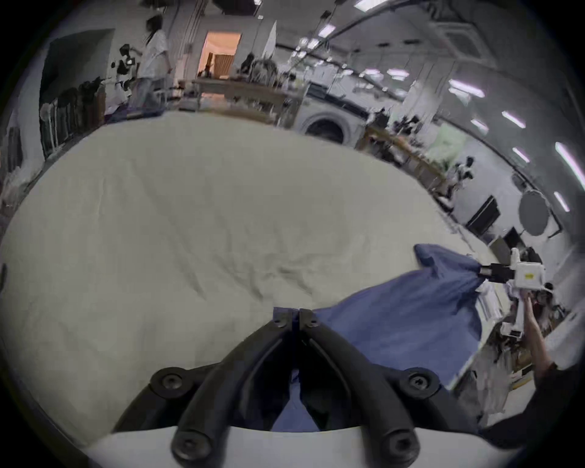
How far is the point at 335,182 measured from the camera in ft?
1.673

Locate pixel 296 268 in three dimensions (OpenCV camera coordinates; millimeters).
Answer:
(5, 52, 262)

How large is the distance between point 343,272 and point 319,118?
1350 millimetres

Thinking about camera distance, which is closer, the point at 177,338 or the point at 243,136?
the point at 177,338

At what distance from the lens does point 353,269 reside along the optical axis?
0.301 meters

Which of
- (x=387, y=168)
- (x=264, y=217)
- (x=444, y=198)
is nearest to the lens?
(x=264, y=217)

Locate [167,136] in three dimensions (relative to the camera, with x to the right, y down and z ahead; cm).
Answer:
(-40.3, -31.6, 40.6)

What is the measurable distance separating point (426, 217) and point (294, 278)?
0.746 metres

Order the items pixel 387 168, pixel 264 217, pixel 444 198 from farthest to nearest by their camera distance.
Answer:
pixel 444 198 > pixel 387 168 > pixel 264 217

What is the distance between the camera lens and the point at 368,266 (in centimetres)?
31.7

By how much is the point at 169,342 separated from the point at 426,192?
148.7cm

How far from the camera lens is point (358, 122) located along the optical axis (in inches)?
47.60

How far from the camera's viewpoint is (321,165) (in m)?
0.575

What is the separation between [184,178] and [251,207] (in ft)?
0.536

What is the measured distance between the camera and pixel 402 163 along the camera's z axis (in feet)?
12.211

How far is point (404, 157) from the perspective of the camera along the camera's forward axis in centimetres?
381.9

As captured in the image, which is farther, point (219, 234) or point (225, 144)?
point (225, 144)

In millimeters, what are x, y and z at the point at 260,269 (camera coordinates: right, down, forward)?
(-45, 50, 241)

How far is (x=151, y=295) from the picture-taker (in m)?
0.160

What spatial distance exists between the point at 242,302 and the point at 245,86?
1439 mm

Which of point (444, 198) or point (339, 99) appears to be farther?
point (444, 198)

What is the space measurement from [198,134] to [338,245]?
559 mm

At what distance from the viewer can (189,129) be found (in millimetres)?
480
